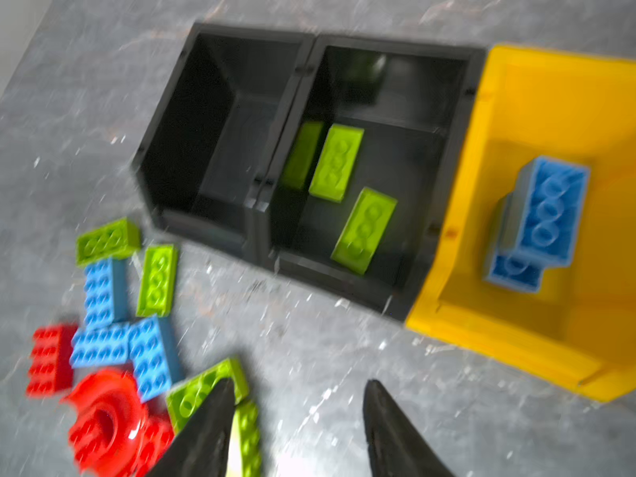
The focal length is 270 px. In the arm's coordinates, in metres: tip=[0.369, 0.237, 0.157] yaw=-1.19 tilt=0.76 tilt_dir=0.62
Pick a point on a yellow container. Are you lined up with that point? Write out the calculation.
Yellow container: pixel (606, 328)
Going straight down, the gripper lands at: (335, 346)
Gap right in the picture ≈ 0.171 m
Gap up in the picture ≈ 0.016 m
Picture right, in the arm's axes = (cos(yaw), sin(yaw)) = (cos(-1.19), sin(-1.19)) = (0.372, -0.928)
Picture up, in the arm's axes = (-sin(yaw), cos(yaw)) = (0.928, 0.372)
Move = gap right * picture right + gap up * picture up = 0.171 * (0.372, -0.928) + 0.016 * (0.928, 0.372) = (0.078, -0.153) m
New position = tip + move = (0.369, 0.237) + (0.078, -0.153) = (0.447, 0.084) m
Length of the move = sqrt(0.078^2 + (-0.153)^2) = 0.172 m
Lined up (within 0.02 m)? 0.172 >= 0.02, so no
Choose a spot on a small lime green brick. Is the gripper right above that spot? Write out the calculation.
Small lime green brick: pixel (113, 241)
Going straight down, the gripper lands at: (335, 346)
Gap right in the picture ≈ -0.232 m
Gap up in the picture ≈ 0.098 m
Picture right, in the arm's axes = (cos(yaw), sin(yaw)) = (cos(-1.19), sin(-1.19)) = (0.372, -0.928)
Picture up, in the arm's axes = (-sin(yaw), cos(yaw)) = (0.928, 0.372)
Move = gap right * picture right + gap up * picture up = -0.232 * (0.372, -0.928) + 0.098 * (0.928, 0.372) = (0.005, 0.252) m
New position = tip + move = (0.369, 0.237) + (0.005, 0.252) = (0.374, 0.489) m
Length of the move = sqrt(0.005^2 + 0.252^2) = 0.252 m
Lined up (within 0.02 m)? 0.252 >= 0.02, so no
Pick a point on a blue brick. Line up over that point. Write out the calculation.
Blue brick: pixel (105, 274)
Going straight down, the gripper lands at: (335, 346)
Gap right in the picture ≈ -0.235 m
Gap up in the picture ≈ 0.065 m
Picture right, in the arm's axes = (cos(yaw), sin(yaw)) = (cos(-1.19), sin(-1.19)) = (0.372, -0.928)
Picture up, in the arm's axes = (-sin(yaw), cos(yaw)) = (0.928, 0.372)
Move = gap right * picture right + gap up * picture up = -0.235 * (0.372, -0.928) + 0.065 * (0.928, 0.372) = (-0.027, 0.242) m
New position = tip + move = (0.369, 0.237) + (-0.027, 0.242) = (0.342, 0.479) m
Length of the move = sqrt((-0.027)^2 + 0.242^2) = 0.244 m
Lined up before moving (within 0.02 m)? 0.244 >= 0.02, so no
